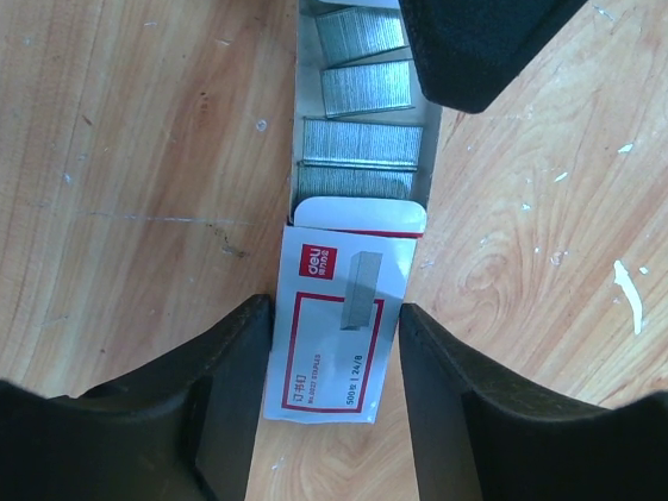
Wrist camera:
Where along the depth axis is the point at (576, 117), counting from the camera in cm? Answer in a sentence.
The depth is 13.8 cm.
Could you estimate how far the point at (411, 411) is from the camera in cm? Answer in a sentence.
I'd say 12.2 cm.
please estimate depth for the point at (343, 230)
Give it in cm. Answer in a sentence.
Its depth is about 13.1 cm.
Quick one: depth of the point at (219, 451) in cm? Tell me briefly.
Estimated at 9.0 cm.
